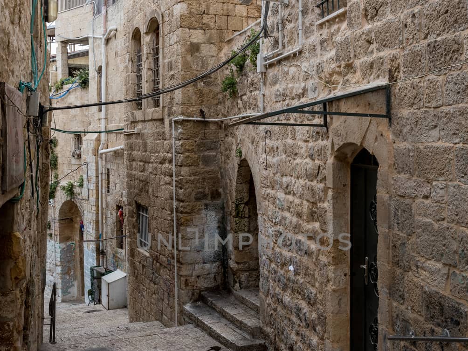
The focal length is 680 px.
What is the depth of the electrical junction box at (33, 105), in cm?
618.4
